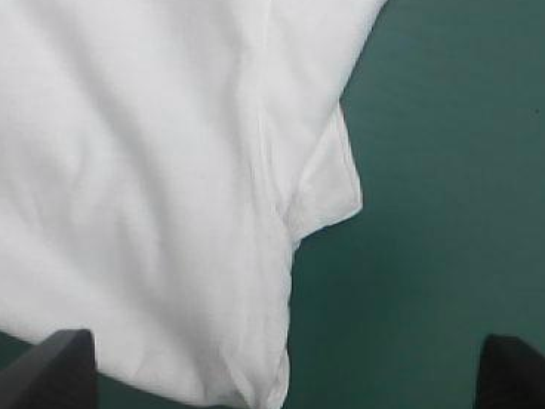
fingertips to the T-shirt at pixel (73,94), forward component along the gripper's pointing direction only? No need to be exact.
166 millimetres
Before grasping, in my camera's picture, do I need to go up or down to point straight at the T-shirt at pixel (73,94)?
up
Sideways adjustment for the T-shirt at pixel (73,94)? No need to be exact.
left 78 millimetres
